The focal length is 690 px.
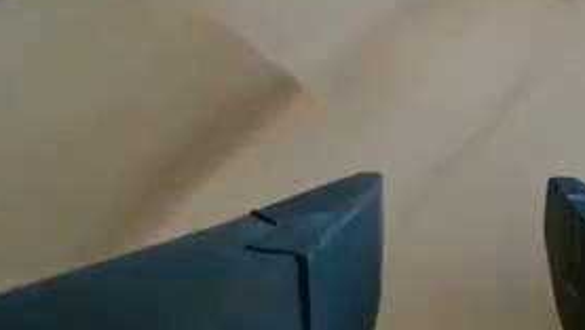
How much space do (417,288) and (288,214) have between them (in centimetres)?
7.0

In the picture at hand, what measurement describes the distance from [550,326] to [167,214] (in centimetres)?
8.8

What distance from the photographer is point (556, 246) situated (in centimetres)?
9.6

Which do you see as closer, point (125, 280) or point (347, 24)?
point (125, 280)

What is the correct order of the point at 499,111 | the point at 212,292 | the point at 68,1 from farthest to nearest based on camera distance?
1. the point at 68,1
2. the point at 499,111
3. the point at 212,292

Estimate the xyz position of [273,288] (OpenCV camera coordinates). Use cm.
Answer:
(-0.1, 1.1, 6.3)

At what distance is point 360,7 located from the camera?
7.56 inches

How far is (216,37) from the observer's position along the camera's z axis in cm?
19.1

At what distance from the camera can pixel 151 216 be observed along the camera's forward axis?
166 millimetres

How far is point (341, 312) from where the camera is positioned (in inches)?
3.00

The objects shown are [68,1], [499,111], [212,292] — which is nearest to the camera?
[212,292]

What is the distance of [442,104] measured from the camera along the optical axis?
0.173 m

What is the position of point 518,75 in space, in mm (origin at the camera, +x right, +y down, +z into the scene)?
(60, -24, 175)

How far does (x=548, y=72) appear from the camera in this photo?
0.175 meters

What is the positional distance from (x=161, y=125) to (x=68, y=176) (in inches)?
0.94

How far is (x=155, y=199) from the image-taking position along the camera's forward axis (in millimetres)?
168

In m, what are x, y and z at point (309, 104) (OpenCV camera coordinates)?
(0.005, -0.016, 0.177)

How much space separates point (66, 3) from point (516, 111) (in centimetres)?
13.0

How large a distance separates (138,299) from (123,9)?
158 millimetres

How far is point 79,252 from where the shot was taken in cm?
16.4

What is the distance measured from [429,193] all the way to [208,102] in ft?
0.202

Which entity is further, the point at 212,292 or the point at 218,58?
the point at 218,58

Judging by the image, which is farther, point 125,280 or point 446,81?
point 446,81
